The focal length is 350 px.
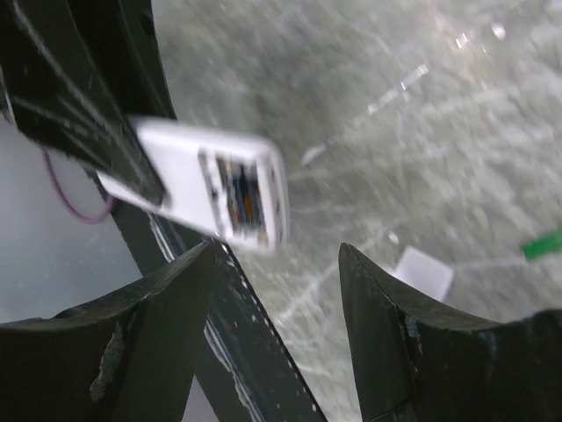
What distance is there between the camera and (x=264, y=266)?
0.997 feet

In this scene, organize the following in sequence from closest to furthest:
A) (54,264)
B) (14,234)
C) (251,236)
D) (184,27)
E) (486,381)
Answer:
(486,381)
(251,236)
(184,27)
(54,264)
(14,234)

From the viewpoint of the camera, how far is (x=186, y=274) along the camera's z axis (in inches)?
4.37

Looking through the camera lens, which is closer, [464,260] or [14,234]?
[464,260]

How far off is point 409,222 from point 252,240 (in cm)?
12.9

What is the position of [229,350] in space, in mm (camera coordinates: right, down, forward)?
(-56, 136, 332)

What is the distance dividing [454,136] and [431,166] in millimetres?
23

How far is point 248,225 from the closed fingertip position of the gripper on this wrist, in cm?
2.0

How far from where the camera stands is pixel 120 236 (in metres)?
0.39

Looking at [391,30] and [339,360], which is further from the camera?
[339,360]

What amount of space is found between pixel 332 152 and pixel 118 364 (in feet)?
0.71

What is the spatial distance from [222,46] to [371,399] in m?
0.29

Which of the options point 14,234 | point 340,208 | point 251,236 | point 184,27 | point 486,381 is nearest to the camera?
point 486,381

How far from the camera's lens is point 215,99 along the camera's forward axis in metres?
0.31

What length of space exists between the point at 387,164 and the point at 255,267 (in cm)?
14.5

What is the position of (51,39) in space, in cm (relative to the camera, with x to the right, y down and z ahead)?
(-9.1, -6.5, 13.1)

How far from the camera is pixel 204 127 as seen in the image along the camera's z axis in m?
0.32

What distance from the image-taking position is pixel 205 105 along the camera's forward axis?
1.022 ft

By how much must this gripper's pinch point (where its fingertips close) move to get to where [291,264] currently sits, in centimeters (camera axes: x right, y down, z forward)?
(0.9, 2.8, 14.1)

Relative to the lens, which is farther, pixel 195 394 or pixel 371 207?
pixel 195 394

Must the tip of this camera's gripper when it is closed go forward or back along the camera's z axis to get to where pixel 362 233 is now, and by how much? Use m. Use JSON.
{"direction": "forward", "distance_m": 0.110}

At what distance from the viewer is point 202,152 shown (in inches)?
5.80

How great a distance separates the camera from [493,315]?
22.4 cm

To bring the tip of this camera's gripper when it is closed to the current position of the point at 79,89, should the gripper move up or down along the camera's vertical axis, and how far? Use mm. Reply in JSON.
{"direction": "up", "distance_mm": 68}

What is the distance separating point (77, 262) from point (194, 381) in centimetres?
21.4

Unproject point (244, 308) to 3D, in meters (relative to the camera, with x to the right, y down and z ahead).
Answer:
(-0.040, 0.091, 0.319)

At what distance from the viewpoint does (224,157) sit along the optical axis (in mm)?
143
